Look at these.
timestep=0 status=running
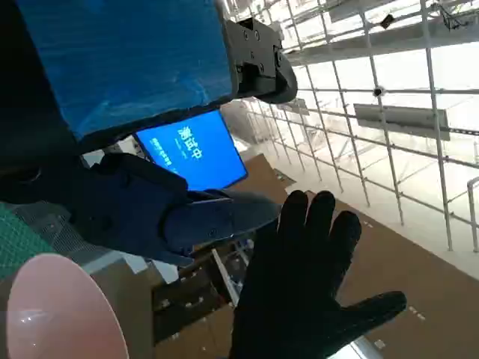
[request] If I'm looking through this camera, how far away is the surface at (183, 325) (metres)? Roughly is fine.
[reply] 2.7
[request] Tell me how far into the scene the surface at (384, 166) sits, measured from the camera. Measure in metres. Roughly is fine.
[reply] 3.5
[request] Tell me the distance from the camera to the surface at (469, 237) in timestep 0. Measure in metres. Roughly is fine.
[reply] 2.8
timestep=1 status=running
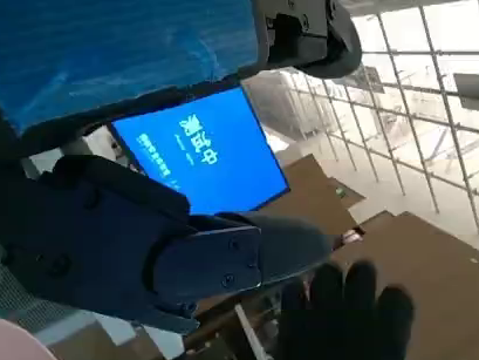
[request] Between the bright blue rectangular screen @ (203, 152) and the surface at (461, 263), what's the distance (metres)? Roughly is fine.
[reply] 2.5
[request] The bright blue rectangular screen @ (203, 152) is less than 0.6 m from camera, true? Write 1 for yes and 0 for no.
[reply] 0
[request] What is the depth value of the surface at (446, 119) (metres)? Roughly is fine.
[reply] 3.7
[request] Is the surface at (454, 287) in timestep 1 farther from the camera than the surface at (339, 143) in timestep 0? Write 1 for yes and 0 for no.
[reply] 0
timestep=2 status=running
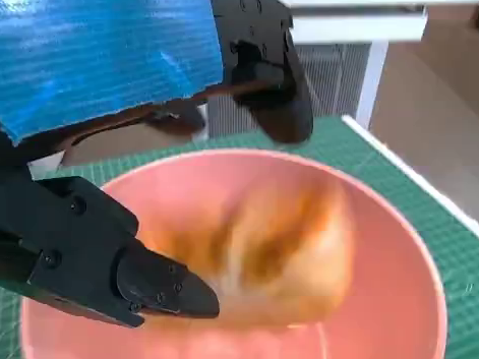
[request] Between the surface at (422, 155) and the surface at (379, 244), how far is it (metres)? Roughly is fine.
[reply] 1.6
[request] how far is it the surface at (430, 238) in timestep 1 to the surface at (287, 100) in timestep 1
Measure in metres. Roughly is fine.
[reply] 2.7
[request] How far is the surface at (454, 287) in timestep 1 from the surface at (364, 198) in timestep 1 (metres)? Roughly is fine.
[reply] 1.8
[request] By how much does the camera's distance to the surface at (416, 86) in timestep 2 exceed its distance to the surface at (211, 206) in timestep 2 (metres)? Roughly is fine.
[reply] 2.0
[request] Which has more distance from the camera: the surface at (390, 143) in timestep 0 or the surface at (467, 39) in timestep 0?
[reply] surface at (390, 143) in timestep 0
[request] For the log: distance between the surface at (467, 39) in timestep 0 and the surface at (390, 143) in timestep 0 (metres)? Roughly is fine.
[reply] 1.4
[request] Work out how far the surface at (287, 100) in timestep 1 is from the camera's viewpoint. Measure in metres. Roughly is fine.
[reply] 5.5
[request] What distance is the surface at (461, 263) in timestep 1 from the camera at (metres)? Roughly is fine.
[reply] 3.1
